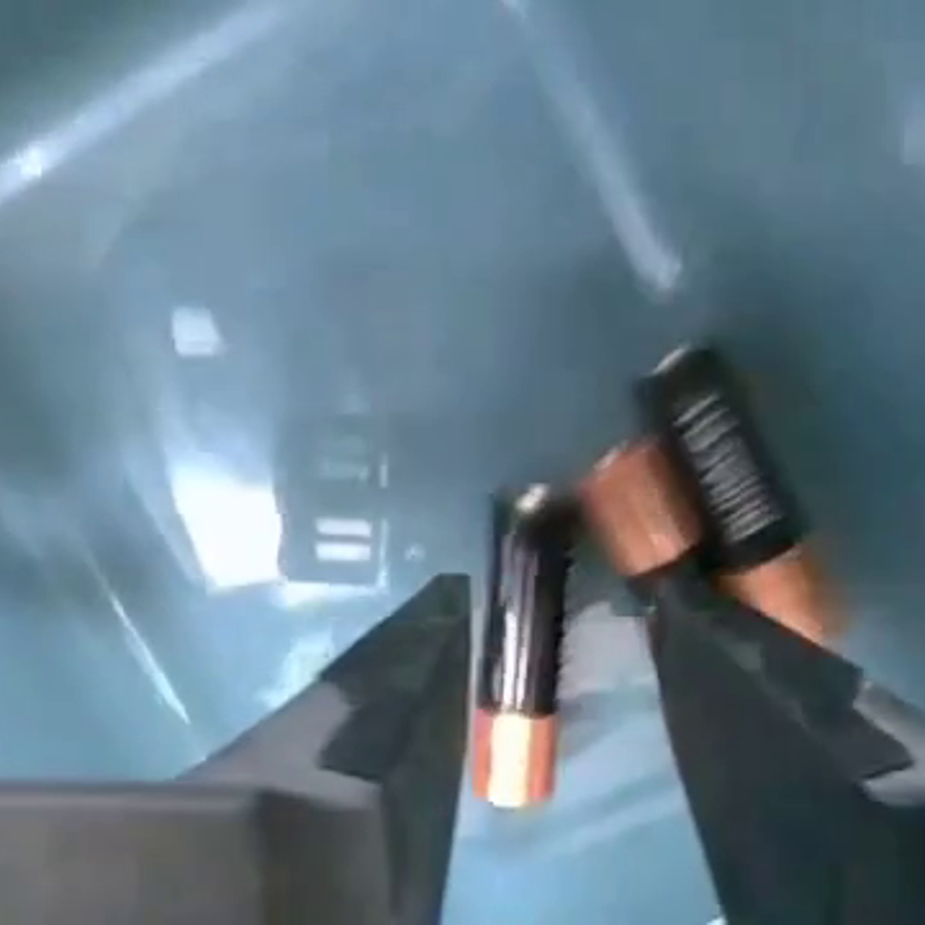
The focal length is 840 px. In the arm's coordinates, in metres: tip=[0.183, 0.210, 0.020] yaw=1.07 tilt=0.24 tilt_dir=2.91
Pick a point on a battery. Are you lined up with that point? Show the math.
Battery: pixel (520, 646)
Where the gripper would land: (572, 576)
Offset right in the picture ≈ -0.008 m
Offset up in the picture ≈ -0.011 m
Picture right, in the arm's axes = (cos(yaw), sin(yaw)) = (cos(1.07), sin(1.07)) = (0.480, 0.877)
Picture up, in the arm's axes = (-sin(yaw), cos(yaw)) = (-0.877, 0.480)
Move = offset right × picture right + offset up × picture up = -0.008 × (0.480, 0.877) + (-0.011) × (-0.877, 0.480) = (0.006, -0.012) m
New position = tip + move = (0.183, 0.210) + (0.006, -0.012) = (0.189, 0.198) m
Length of the move = √(0.006² + (-0.012)²) = 0.013 m
Lined up (within 0.02 m)? 0.013 < 0.02, so yes
